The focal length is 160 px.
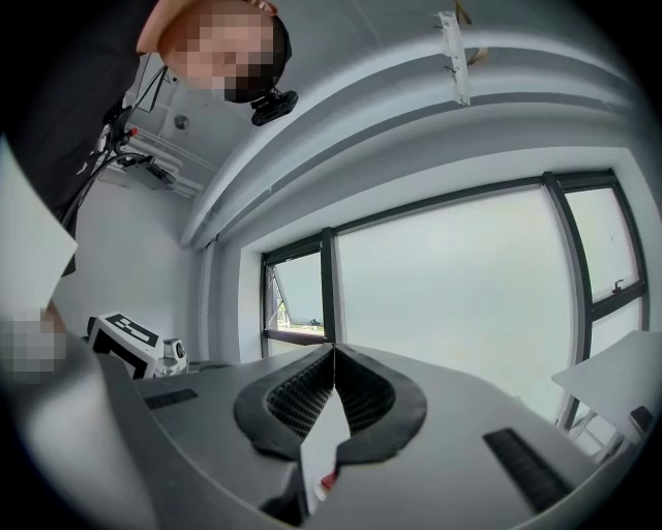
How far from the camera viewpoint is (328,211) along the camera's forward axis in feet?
3.181

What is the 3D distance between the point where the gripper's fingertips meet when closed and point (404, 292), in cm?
93.3

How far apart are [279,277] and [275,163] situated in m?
1.196

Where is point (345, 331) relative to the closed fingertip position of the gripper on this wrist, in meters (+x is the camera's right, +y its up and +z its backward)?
(0.096, -0.412, -0.975)

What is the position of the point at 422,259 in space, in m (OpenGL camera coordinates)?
(0.546, 0.050, -0.887)

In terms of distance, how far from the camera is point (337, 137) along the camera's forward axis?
642 mm

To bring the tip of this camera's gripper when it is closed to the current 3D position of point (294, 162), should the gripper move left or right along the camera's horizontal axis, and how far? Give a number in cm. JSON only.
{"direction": "left", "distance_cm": 21.3}

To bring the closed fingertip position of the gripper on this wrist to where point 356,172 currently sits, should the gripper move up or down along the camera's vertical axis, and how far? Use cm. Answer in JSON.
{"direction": "up", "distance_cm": 60.6}

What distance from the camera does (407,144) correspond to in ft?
2.209

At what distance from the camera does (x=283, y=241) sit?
139.5 centimetres

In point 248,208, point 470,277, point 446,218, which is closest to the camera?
point 470,277

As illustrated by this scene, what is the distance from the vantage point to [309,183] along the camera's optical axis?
3.330ft

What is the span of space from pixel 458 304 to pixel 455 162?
745 mm

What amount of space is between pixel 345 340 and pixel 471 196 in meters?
1.249

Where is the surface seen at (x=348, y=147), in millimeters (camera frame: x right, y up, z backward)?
(81, 670, -749)

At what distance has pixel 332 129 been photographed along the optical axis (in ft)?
1.980

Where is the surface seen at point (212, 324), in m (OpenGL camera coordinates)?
(-1.548, -0.732, -1.649)

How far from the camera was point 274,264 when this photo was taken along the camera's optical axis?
1.560 metres

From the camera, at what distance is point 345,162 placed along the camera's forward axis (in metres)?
0.849

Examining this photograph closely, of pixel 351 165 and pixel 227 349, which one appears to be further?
pixel 227 349

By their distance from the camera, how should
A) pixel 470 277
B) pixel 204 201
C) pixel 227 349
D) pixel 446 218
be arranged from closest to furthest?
pixel 470 277 < pixel 446 218 < pixel 204 201 < pixel 227 349

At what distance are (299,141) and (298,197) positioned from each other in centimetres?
43.2

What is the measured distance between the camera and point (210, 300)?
5.487 ft

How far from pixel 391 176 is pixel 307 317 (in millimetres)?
1390

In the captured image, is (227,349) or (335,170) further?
(227,349)

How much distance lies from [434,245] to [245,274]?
1636mm

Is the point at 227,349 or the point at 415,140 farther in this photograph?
the point at 227,349
